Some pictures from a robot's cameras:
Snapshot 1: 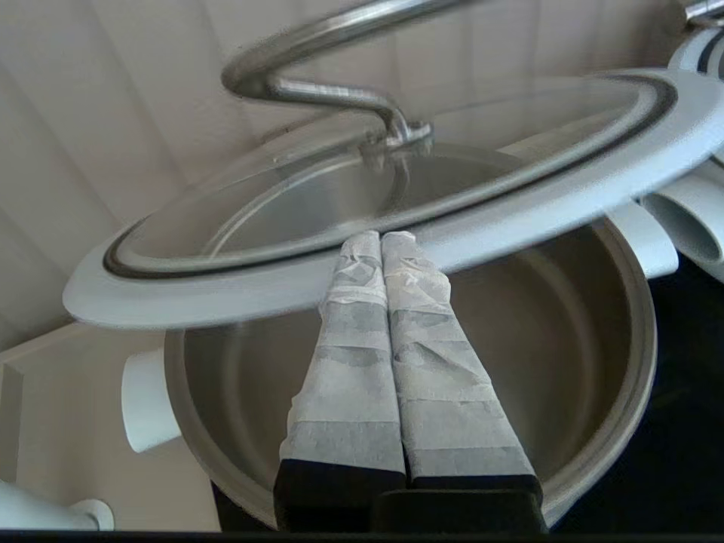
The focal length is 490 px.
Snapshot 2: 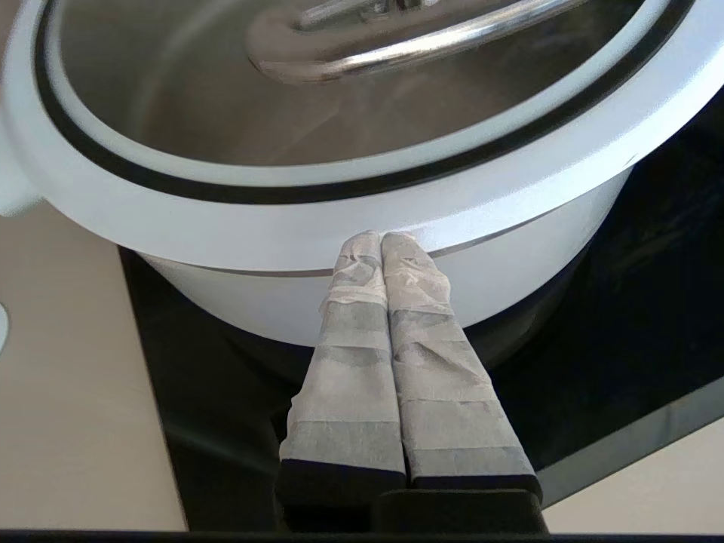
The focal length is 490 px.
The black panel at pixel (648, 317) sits 27 cm from the camera.
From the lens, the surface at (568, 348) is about 27 cm away.
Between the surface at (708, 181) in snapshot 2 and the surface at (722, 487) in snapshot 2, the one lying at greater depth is the surface at (708, 181) in snapshot 2.
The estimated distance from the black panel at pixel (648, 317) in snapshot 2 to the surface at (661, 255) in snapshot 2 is 4 cm.
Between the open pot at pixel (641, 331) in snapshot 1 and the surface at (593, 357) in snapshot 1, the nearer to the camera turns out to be the open pot at pixel (641, 331) in snapshot 1.
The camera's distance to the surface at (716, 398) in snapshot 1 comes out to 38 cm.
